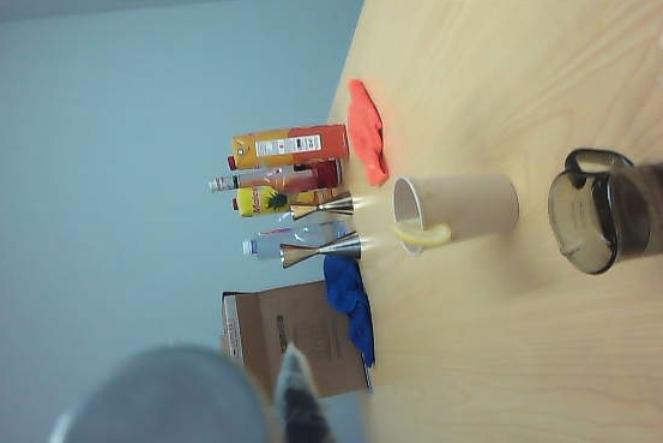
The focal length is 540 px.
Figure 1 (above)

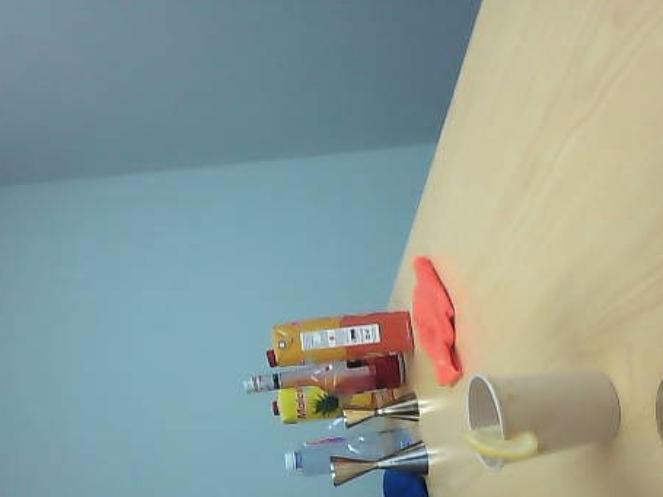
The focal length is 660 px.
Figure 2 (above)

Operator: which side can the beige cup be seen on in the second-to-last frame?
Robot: Right
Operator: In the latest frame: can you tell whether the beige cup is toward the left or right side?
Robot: Right
